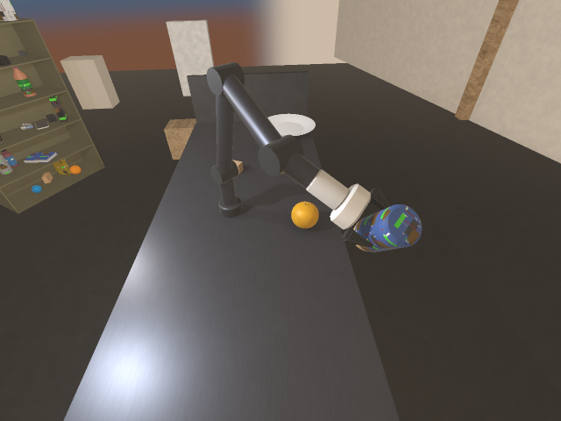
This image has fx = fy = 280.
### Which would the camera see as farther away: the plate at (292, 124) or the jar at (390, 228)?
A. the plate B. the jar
A

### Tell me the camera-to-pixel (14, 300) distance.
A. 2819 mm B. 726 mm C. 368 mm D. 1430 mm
D

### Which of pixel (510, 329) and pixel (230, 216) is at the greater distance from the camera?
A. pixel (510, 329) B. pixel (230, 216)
A

